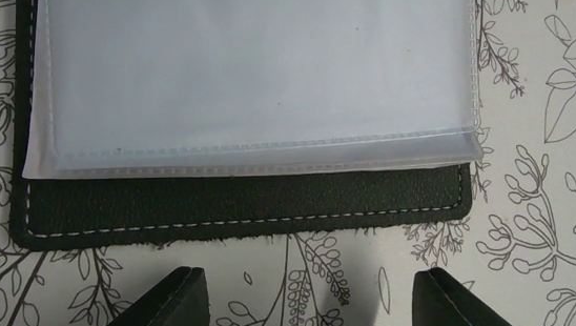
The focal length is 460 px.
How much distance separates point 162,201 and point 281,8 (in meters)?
0.055

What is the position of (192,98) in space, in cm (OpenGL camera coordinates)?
(-2.2, 1.5, -10.5)

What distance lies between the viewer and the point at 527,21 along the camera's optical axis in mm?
128

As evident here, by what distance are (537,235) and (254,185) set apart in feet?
0.257

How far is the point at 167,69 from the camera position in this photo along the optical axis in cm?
10.5

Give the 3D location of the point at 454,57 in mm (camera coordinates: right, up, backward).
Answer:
(46, 29, -122)

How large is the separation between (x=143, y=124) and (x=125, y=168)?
10mm

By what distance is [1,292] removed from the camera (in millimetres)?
94

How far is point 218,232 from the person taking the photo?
0.340ft

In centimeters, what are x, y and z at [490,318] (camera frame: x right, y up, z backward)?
(3.1, -2.4, -7.0)

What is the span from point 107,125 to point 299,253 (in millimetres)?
52

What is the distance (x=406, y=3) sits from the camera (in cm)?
12.0

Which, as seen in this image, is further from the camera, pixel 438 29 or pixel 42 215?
pixel 438 29

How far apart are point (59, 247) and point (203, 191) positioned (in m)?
0.031

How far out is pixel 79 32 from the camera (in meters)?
0.102

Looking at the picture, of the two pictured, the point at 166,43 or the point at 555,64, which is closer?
the point at 166,43

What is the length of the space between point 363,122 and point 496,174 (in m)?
0.040

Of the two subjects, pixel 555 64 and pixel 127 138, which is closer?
pixel 127 138

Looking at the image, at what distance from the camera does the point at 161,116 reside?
104 millimetres

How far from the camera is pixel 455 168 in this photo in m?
0.118

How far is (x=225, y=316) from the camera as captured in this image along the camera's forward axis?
10.3cm
